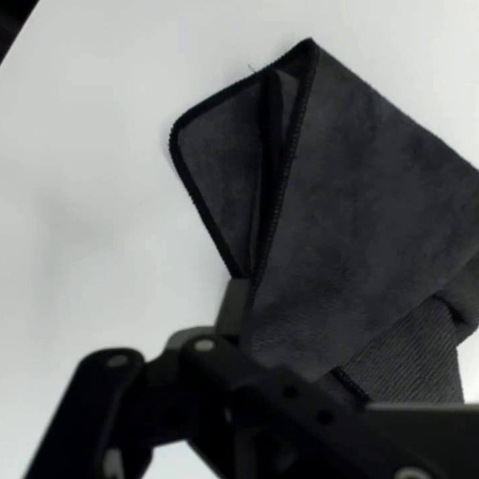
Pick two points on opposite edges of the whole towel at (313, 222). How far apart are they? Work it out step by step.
Actual size ~ 21.3 cm
Edges: (179, 119), (464, 339)
Apparent size = sqrt((464 - 179)**2 + (339 - 119)**2) = 360 px
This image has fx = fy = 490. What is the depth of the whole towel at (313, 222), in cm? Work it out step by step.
Distance = focal length * actual size / apparent size = 490 * 21.3 / 360 = 29.0 cm
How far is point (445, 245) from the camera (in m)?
0.29
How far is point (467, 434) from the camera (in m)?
0.09
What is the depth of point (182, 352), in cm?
11.3
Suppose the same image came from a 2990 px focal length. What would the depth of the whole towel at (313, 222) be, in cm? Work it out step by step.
Distance = focal length * actual size / apparent size = 2990 * 21.3 / 360 = 176.9 cm
